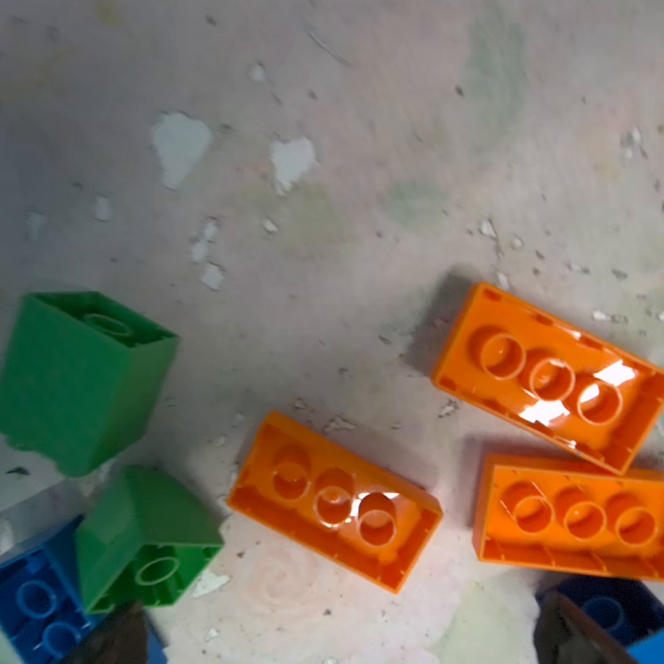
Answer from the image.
As a shutter curtain closes across the frame starting from the right, which is hidden last, the green block seen at (90, 355) or the orange brick seen at (311, 490)? the green block
If a robot asked for the item further right, in the camera's view, chose wrongly, which did it take, the green block seen at (90, 355) or the orange brick seen at (311, 490)? the green block
